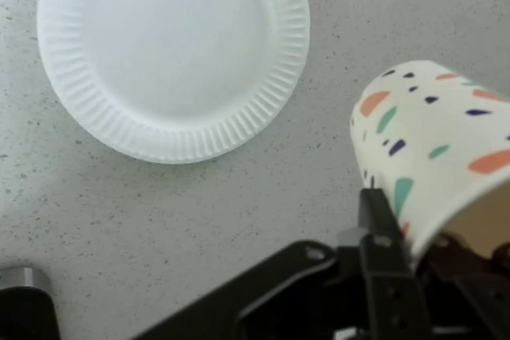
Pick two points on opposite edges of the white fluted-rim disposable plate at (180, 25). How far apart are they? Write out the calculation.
Actual size ≈ 22.8 cm
Opposite edges: (39, 49), (308, 49)
Size in pixels = 308 − 39 = 269 px
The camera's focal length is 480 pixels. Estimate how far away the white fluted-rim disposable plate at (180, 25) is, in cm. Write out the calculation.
Distance = focal length × actual size ÷ size in pixels = 480 × 22.8 ÷ 269 = 40.7 cm
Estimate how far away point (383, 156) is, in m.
0.16
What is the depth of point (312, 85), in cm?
49.3
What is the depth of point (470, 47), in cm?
57.3
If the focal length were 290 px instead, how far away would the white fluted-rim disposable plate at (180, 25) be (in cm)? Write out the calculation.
Distance = focal length × actual size ÷ size in pixels = 290 × 22.8 ÷ 269 = 24.6 cm
